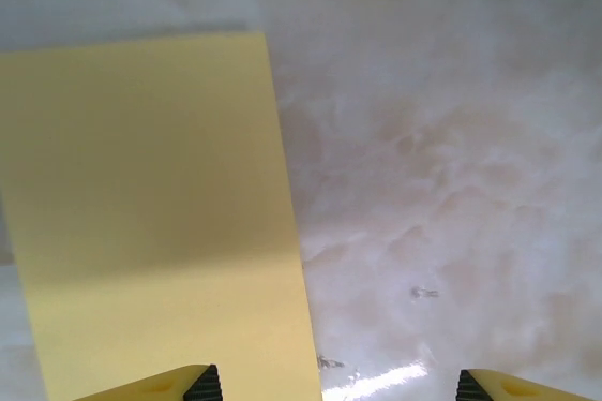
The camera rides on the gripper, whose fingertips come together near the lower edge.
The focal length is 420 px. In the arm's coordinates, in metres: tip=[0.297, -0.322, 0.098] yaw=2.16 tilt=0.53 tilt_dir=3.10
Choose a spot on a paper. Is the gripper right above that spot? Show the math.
Paper: at (150, 241)
Going straight down, the gripper lands at: (271, 310)
Error right in the picture ≈ -0.046 m
Error up in the picture ≈ 0.028 m
Picture right, in the arm's axes = (cos(yaw), sin(yaw)) = (cos(2.16), sin(2.16)) = (-0.556, 0.831)
Picture up, in the arm's axes = (-sin(yaw), cos(yaw)) = (-0.831, -0.556)
Move = error right × picture right + error up × picture up = -0.046 × (-0.556, 0.831) + 0.028 × (-0.831, -0.556) = (0.002, -0.054) m
New position = tip + move = (0.297, -0.322) + (0.002, -0.054) = (0.299, -0.376) m
Length of the move = √(0.002² + (-0.054)²) = 0.054 m
Lined up (within 0.02 m)? 0.054 ≥ 0.02, so no
